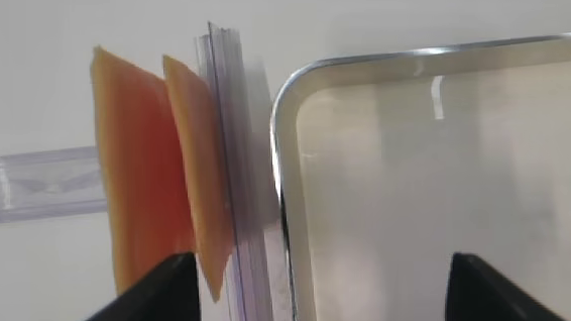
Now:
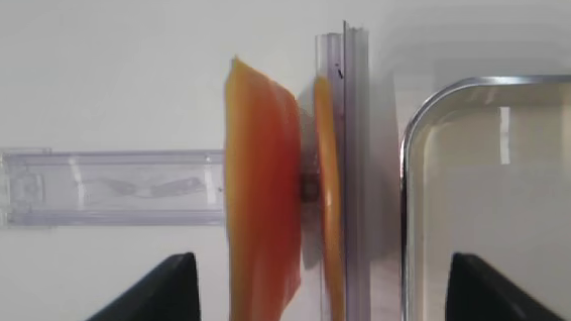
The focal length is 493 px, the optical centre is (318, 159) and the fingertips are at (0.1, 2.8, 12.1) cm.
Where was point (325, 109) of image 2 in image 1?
[176, 87]
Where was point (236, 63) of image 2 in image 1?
[99, 51]
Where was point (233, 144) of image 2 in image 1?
[103, 126]
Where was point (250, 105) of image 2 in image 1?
[116, 89]
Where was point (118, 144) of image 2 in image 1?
[29, 146]
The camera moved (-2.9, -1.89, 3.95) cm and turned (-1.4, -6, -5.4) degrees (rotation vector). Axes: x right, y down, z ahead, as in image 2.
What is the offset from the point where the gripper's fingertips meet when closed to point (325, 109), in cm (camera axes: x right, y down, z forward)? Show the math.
Match in image 1: (176, 87)
Lens distortion: small
Without the rotation = (176, 87) rotated by (1.4, 6, 5.4) degrees = (238, 66)
Parallax in x = 238 − 325 = -87 px
Pixels from centre = 238 − 318 = -80 px
Depth = (focal length × move right − pixels from centre × move ahead) / parallax = (493 × (-2.9) − (-80) × 3.95) / (-87) = (-1429.7 − (-316)) / (-87) = -1113.7 / (-87) = 12.8 cm
Right of the camera = (x − centre x) × depth / focal length = (325 − 318) × 12.8 / 493 = 0.2 cm
Down from the camera = (y − centre y) × depth / focal length = (109 − 159) × 12.8 / 493 = -1.3 cm
From the fingertips = (right, down, depth) − fingertips = (0.2, -1.3, 12.8) − (0.1, 2.8, 12.1) = (0.1, -4.1, 0.7) cm
Between the fingers? no
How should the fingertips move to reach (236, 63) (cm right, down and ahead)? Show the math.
Match in image 1: (99, 51)
Lens distortion: small
Without the rotation = (99, 51) rotated by (1.4, 6, 5.4) degrees = (168, 26)
Parallax in x = 168 − 236 = -68 px
Pixels from centre = 168 − 318 = -150 px
Depth = (focal length × move right − pixels from centre × move ahead) / parallax = (493 × (-2.9) − (-150) × 3.95) / (-68) = (-1429.7 − (-592.5)) / (-68) = -837.2 / (-68) = 12.3 cm
Right of the camera = (x − centre x) × depth / focal length = (236 − 318) × 12.3 / 493 = -2.0 cm
Down from the camera = (y − centre y) × depth / focal length = (63 − 159) × 12.3 / 493 = -2.4 cm
From the fingertips = (right, down, depth) − fingertips = (-2.0, -2.4, 12.3) − (0.1, 2.8, 12.1) = (-2.1, -5.2, 0.2) cm
Between the fingers? no
